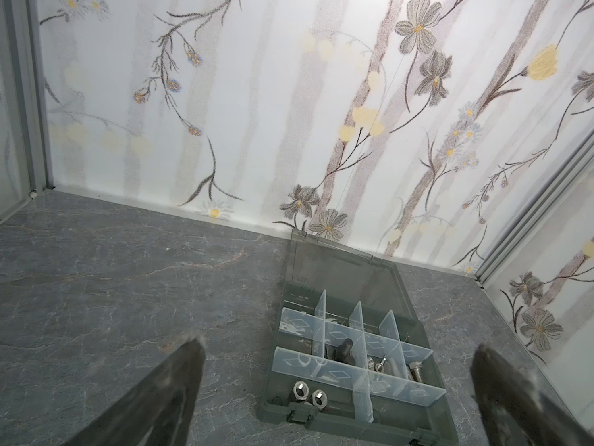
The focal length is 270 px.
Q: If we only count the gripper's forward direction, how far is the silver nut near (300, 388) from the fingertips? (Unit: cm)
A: Close to 18.3 centimetres.
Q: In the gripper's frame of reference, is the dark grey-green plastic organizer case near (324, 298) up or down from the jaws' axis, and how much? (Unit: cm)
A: The gripper's vertical error to the dark grey-green plastic organizer case near (324, 298), expressed in its own frame, is 27.9 centimetres down.
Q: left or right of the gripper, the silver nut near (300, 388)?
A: It's left for the silver nut near (300, 388).
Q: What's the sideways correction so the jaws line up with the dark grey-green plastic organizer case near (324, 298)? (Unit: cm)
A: 1.8 centimetres left, roughly.
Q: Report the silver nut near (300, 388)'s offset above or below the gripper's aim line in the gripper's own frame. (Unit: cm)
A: The TCP, moving up or down in the end effector's frame to center on the silver nut near (300, 388), needs to go 32.7 centimetres down.
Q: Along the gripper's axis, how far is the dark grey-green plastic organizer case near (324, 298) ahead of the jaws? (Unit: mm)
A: The dark grey-green plastic organizer case near (324, 298): 301 millimetres.
